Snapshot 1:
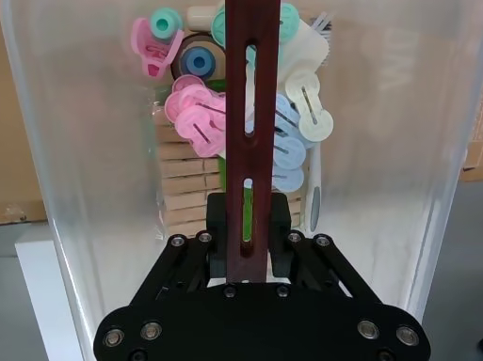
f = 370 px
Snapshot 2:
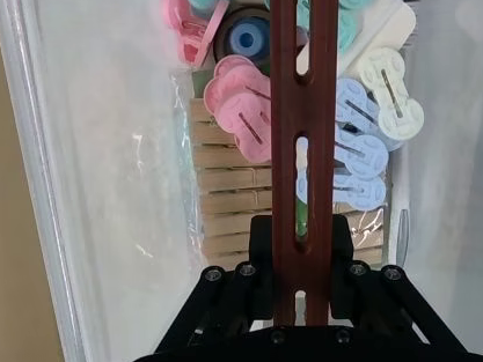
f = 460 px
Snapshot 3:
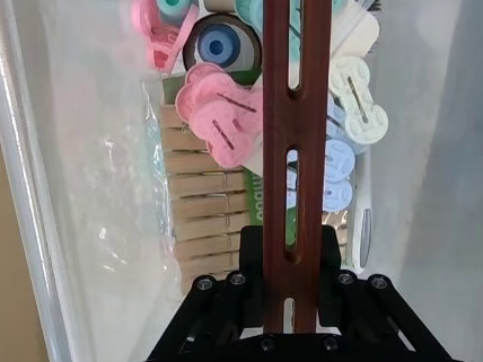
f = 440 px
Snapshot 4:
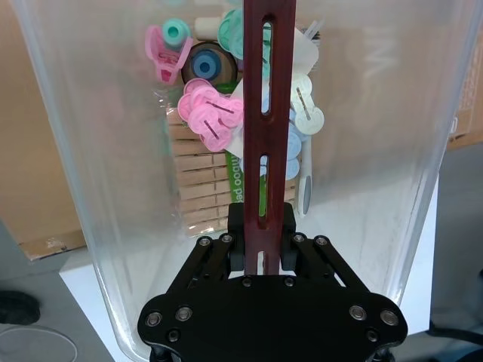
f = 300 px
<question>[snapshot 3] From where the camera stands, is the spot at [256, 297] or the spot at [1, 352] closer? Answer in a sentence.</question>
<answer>That would be the spot at [256, 297].</answer>
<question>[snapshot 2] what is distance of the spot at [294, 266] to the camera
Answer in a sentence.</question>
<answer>It's roughly 159 millimeters from the lens.</answer>
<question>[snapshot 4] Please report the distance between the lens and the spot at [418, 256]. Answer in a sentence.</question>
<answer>It's 431 millimeters away.</answer>
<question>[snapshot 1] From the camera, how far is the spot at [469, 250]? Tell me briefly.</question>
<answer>Around 1168 millimeters.</answer>
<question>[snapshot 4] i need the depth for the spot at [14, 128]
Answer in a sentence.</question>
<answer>It's roughly 325 millimeters from the lens.</answer>
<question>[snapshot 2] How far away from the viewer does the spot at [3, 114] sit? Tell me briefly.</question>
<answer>Looks like 361 millimeters.</answer>
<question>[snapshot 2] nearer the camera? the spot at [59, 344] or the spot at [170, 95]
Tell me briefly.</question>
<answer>Looks like the spot at [170, 95].</answer>
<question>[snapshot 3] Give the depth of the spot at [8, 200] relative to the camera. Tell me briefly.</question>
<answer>Close to 416 millimeters.</answer>
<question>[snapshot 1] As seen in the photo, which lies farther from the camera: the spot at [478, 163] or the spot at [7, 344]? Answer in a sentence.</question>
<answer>That's the spot at [7, 344].</answer>
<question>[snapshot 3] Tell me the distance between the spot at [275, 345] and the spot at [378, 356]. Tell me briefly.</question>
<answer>Roughly 28 millimeters in a straight line.</answer>
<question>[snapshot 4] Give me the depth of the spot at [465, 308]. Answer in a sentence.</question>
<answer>I'd estimate 1306 millimeters.</answer>
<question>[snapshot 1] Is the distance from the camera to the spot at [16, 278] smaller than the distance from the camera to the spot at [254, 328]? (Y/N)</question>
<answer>N</answer>
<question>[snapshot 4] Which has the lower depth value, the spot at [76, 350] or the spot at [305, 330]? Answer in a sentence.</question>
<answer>The spot at [305, 330] is nearer.</answer>
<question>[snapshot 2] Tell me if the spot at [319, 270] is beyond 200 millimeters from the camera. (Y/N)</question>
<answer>N</answer>
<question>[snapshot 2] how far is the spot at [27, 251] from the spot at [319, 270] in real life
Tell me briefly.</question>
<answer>326 millimeters</answer>
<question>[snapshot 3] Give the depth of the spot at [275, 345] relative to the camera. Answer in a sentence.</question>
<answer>I'd estimate 121 millimeters.</answer>
